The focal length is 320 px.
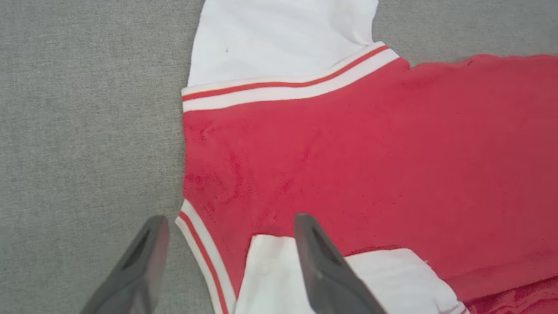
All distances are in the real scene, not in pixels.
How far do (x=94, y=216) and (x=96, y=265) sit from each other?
0.029m

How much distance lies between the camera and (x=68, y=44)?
0.671 feet

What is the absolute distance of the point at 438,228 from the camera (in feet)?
0.750

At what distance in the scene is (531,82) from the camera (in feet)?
0.959

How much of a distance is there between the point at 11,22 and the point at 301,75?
0.686 feet

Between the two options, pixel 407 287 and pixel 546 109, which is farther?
pixel 546 109

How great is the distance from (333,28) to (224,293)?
20.3cm

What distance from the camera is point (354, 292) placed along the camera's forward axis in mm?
76

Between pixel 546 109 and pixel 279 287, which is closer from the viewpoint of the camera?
pixel 279 287

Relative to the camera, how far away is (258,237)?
0.624 ft

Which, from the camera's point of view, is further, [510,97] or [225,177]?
[510,97]

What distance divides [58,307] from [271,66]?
201mm

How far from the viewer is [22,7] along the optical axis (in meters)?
0.207

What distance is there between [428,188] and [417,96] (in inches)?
2.77

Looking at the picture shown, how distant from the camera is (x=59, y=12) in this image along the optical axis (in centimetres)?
21.1

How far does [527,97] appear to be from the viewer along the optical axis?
285 mm

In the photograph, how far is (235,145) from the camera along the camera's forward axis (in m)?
0.205

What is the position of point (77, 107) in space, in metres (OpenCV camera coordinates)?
(-0.131, -0.033, 0.191)

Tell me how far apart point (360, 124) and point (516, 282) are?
0.498ft

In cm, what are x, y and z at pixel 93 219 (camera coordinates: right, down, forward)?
(-11.0, 3.7, 17.4)

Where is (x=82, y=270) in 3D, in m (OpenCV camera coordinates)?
(-0.113, 0.066, 0.166)
